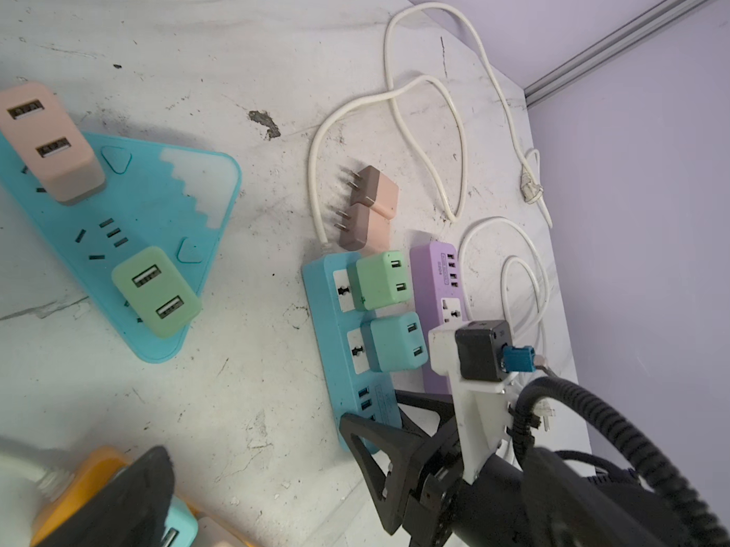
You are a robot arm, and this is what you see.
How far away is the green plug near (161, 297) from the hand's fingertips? roughly 130 millimeters
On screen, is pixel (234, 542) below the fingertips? yes
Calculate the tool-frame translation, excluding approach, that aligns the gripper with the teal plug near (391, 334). right by 32 millimeters, down by 83 millimeters
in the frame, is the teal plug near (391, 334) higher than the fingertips yes
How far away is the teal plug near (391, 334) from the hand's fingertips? roughly 189 millimeters
